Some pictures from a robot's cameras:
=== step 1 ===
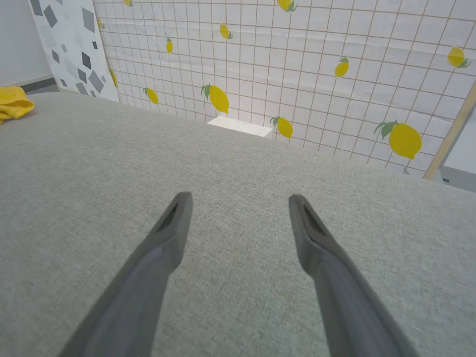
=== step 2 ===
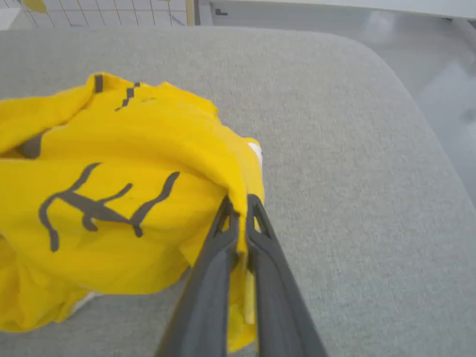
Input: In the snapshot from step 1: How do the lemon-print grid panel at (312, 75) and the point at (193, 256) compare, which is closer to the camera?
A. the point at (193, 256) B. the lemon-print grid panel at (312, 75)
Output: A. the point at (193, 256)
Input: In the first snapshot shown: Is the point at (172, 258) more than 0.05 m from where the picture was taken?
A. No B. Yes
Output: B. Yes
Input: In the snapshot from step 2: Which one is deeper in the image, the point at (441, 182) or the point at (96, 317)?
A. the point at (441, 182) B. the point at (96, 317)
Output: A. the point at (441, 182)
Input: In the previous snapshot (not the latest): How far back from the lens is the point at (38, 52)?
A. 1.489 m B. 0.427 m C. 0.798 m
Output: A. 1.489 m
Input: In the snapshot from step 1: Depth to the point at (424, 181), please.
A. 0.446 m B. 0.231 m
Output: B. 0.231 m
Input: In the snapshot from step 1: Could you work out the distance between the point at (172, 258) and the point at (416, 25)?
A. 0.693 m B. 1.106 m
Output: A. 0.693 m
